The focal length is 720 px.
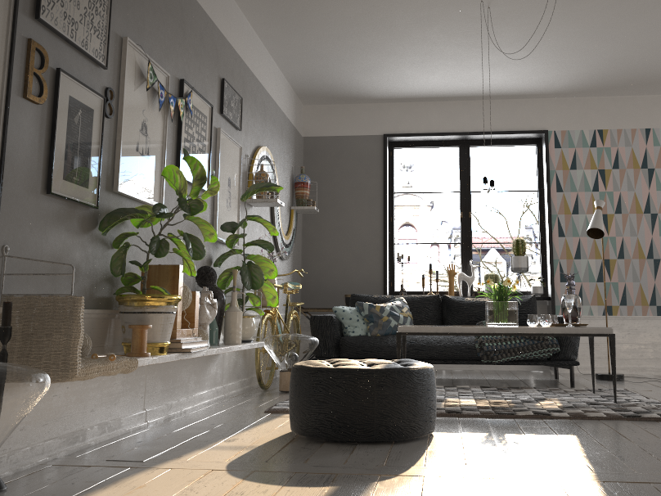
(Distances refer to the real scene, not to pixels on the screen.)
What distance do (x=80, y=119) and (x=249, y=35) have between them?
10.2 feet

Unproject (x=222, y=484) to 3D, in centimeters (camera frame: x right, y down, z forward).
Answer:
(-37, 80, 255)

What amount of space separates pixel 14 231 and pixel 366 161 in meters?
5.73

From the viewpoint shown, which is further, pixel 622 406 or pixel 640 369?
pixel 640 369

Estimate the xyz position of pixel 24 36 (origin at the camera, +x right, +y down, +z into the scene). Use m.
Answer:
(-1.18, -0.81, 2.78)

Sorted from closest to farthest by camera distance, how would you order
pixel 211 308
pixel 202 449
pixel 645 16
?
1. pixel 202 449
2. pixel 211 308
3. pixel 645 16

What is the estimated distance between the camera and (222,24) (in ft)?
17.3

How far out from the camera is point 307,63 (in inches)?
273

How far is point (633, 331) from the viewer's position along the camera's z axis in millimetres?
7570

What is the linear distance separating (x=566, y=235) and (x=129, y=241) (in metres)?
5.39

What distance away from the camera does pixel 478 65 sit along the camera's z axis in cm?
690

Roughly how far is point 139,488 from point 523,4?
4584 mm

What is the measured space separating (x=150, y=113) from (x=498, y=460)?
248 centimetres

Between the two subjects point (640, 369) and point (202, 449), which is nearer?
point (202, 449)

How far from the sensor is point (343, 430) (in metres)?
3.33

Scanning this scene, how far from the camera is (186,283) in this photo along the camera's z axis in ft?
15.0

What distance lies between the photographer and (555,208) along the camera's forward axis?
7.81m

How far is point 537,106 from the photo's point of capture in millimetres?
7940

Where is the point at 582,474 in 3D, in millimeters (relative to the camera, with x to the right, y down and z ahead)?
(926, 829, 2699)

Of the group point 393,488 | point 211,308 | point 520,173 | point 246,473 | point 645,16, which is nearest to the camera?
point 393,488

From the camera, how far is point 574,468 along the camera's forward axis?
2809mm

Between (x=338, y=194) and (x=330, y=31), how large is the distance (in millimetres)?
2418

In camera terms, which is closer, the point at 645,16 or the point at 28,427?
the point at 28,427
